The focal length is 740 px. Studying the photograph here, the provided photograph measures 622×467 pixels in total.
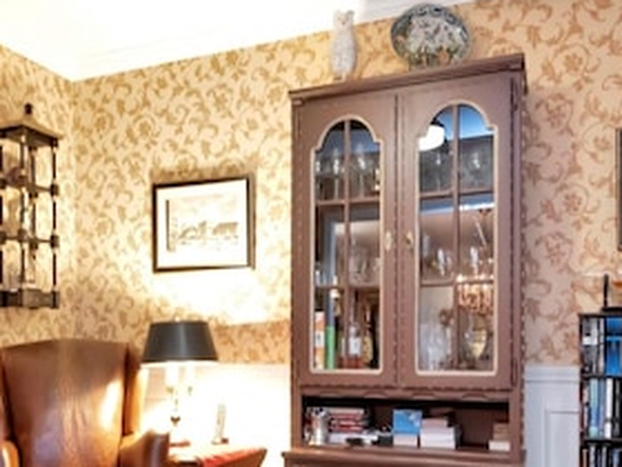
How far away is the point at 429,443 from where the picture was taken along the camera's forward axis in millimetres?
3022

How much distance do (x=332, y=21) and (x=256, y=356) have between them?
162 centimetres

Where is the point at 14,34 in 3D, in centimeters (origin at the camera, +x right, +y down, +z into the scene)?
(-148, -98, 367)

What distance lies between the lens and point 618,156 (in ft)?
10.7

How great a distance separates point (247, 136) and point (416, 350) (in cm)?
145

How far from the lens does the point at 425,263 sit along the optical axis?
10.1 feet

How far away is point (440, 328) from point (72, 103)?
244 centimetres

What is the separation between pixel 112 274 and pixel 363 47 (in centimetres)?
173

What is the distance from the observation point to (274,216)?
3.71 metres

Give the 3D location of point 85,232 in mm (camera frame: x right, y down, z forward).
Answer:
(-1274, -5, 4061)

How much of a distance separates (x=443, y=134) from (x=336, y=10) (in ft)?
2.96

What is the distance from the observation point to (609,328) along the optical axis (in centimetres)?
293

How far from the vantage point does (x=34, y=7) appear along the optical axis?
3473 mm

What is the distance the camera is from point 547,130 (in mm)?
3354

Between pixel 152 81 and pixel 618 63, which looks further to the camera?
pixel 152 81

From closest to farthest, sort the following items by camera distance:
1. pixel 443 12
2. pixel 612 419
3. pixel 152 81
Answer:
1. pixel 612 419
2. pixel 443 12
3. pixel 152 81

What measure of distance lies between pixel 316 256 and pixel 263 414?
0.91m

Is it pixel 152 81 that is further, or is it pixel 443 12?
pixel 152 81

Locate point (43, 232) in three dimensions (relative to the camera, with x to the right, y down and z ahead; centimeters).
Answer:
(-142, -1, 379)

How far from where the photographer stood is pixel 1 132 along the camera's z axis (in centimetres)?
350

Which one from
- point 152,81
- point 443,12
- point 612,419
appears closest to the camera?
point 612,419

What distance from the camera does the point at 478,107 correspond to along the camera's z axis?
3066mm

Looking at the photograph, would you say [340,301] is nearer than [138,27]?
Yes
